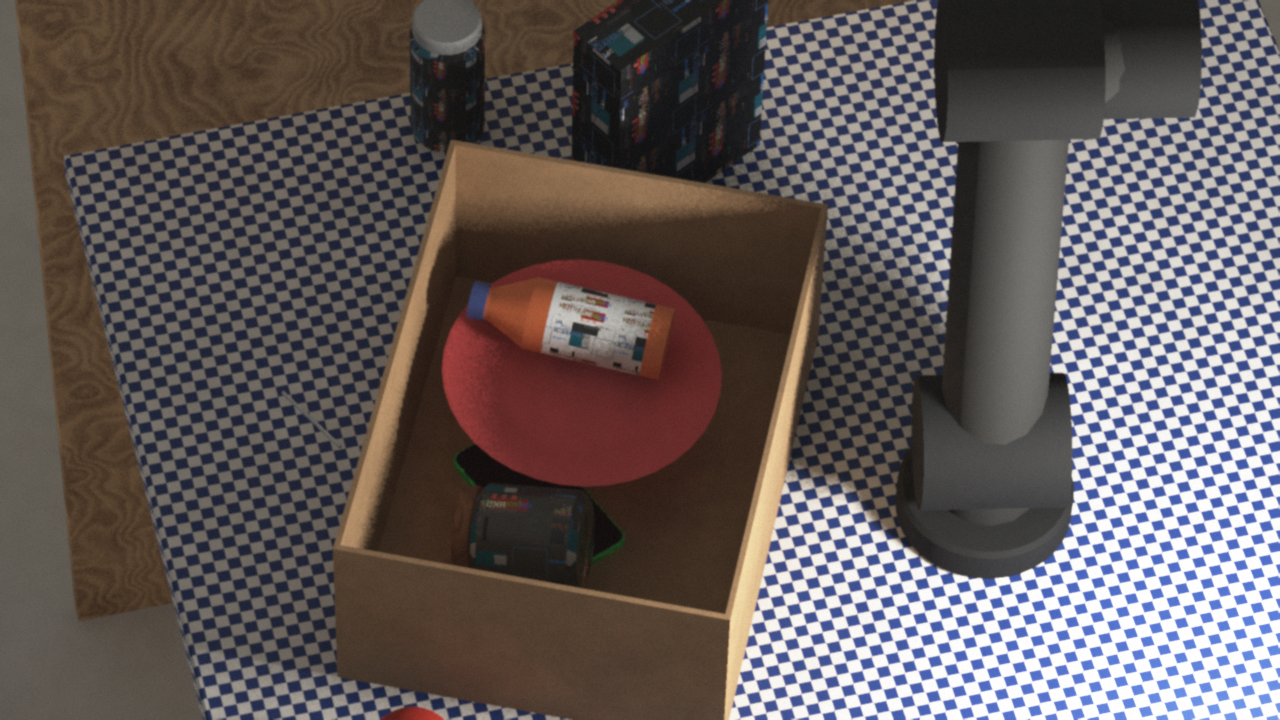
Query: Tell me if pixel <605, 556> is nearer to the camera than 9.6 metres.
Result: Yes.
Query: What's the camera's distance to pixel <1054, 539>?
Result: 4.51 metres.
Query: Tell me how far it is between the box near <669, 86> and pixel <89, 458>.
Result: 0.94 metres.
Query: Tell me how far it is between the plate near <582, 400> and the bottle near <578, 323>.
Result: 0.07 metres.
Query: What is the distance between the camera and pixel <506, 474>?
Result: 4.55 metres.
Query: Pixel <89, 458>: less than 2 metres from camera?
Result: No.
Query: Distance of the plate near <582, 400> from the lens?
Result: 4.52 metres.
